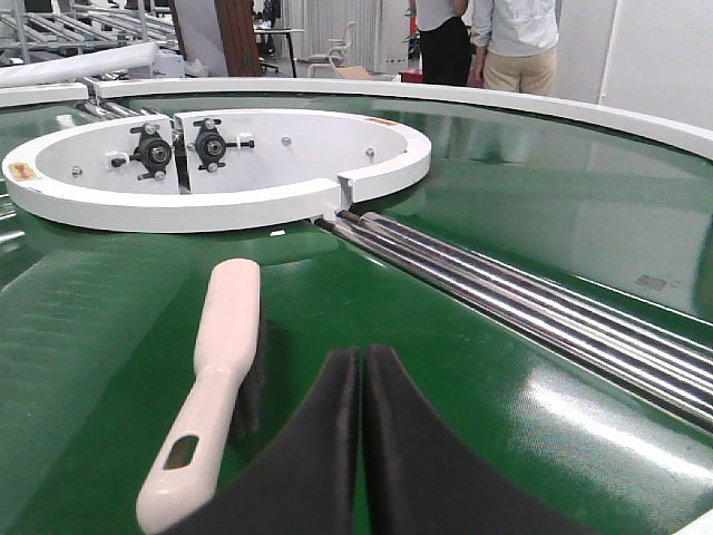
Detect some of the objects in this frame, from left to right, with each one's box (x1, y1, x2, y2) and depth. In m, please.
- white ring-shaped frame: [2, 109, 431, 233], 1.143 m
- black metal valve: [129, 124, 173, 179], 1.019 m
- black metal valve: [193, 118, 255, 173], 1.096 m
- silver metal rod: [332, 221, 713, 429], 0.378 m

